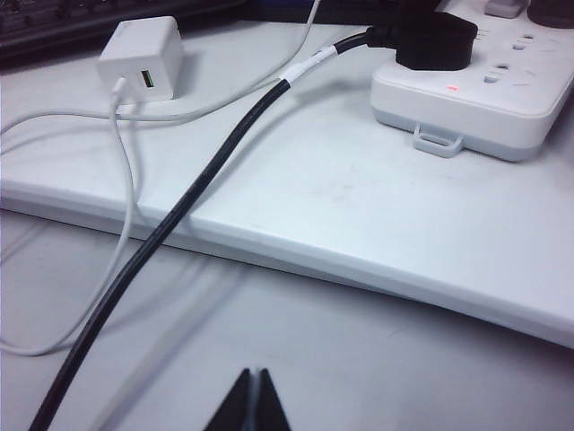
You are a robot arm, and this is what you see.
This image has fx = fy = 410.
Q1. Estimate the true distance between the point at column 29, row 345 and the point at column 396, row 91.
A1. 9.2 inches

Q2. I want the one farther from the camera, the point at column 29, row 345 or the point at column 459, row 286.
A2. the point at column 29, row 345

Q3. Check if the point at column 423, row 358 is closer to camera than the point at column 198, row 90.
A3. yes

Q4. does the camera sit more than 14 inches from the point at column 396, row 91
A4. no

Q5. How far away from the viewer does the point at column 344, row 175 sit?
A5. 8.2 inches

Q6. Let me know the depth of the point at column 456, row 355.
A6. 7.4 inches

